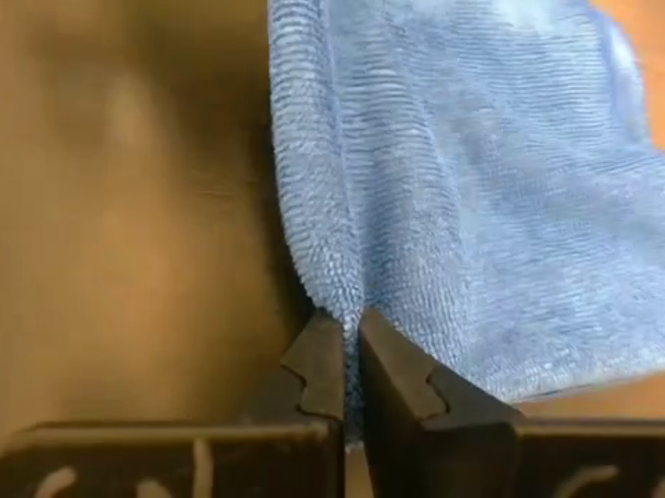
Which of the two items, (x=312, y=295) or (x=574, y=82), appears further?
(x=574, y=82)

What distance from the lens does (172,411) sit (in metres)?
0.12

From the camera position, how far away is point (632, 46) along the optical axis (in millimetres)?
184

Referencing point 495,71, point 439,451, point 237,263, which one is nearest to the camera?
point 439,451

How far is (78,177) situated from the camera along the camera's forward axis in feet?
0.41

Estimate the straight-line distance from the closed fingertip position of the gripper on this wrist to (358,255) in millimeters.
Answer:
22

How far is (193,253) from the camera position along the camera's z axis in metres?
0.13

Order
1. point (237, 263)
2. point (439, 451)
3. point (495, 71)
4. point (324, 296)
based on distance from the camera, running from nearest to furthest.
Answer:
point (439, 451) → point (324, 296) → point (237, 263) → point (495, 71)

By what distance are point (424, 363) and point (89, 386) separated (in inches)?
3.52

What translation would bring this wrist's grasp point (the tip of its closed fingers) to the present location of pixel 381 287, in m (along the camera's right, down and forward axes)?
(0.010, -0.010, 0.014)

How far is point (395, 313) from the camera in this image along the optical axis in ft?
0.40

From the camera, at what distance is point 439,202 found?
12.9cm

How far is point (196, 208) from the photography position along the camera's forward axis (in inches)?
5.12

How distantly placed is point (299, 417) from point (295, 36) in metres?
0.10

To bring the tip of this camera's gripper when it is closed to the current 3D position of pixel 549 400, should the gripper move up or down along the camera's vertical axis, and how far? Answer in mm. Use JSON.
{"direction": "down", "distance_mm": 25}

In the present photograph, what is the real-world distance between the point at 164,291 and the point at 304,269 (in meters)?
0.04

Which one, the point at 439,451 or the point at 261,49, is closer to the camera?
the point at 439,451

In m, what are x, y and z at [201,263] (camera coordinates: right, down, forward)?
(-0.038, 0.004, 0.127)

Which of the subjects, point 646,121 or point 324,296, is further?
point 646,121

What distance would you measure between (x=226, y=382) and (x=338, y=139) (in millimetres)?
74

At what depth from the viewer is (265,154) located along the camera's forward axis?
13.7 centimetres

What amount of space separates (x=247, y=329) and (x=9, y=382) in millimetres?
63

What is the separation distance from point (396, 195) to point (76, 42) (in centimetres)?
10.8

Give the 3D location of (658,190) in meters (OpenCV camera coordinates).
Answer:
(0.109, -0.020, 0.156)

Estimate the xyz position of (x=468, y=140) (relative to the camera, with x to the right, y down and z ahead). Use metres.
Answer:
(0.043, -0.034, 0.144)

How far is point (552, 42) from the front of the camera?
15.9 centimetres

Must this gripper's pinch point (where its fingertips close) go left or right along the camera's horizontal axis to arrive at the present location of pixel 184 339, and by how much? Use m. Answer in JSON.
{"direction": "left", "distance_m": 0.044}
